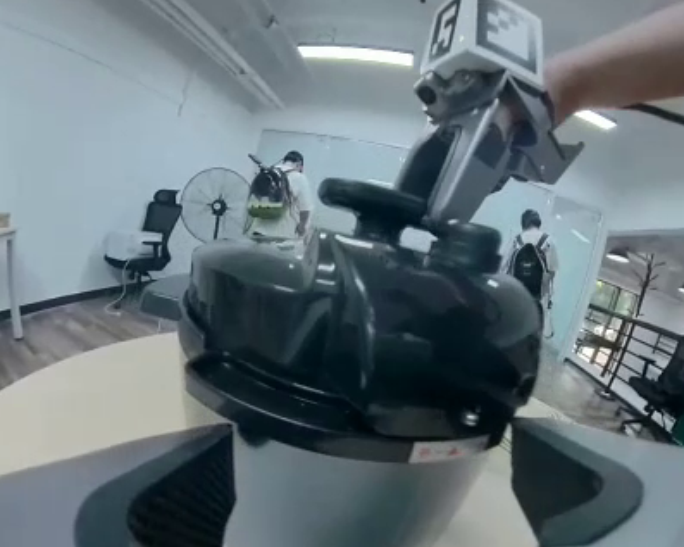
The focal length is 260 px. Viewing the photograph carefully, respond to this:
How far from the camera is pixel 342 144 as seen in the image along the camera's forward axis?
3.803 metres

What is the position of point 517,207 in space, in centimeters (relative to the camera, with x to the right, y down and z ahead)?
(253.7, -103.4, 327.3)

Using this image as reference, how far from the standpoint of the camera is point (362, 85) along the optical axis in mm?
3611

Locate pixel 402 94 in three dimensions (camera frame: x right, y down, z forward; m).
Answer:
(0.820, -2.723, 3.490)

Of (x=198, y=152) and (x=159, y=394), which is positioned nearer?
(x=159, y=394)

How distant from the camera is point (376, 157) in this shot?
370.6 cm

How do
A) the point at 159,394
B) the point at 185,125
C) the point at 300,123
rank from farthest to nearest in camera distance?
the point at 300,123
the point at 185,125
the point at 159,394

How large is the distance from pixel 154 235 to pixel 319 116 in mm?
2902

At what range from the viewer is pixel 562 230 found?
123.93 inches

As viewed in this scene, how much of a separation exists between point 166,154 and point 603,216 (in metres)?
6.177

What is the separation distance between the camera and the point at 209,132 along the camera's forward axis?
3300mm

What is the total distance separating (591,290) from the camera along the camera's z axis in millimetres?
3005

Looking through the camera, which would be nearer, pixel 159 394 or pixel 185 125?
pixel 159 394

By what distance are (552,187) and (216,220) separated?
14.876 ft

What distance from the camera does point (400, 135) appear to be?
3591 mm

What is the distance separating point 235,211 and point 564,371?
4.805 m

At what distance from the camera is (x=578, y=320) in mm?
3098

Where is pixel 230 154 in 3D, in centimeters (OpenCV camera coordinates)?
(-175.2, -185.1, 384.2)

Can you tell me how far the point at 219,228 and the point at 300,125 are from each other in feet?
7.388

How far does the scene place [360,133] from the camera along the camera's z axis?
3.727 metres

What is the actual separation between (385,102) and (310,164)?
1460mm

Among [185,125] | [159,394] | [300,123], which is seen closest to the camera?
[159,394]

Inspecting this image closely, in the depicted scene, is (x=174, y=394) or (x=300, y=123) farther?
(x=300, y=123)
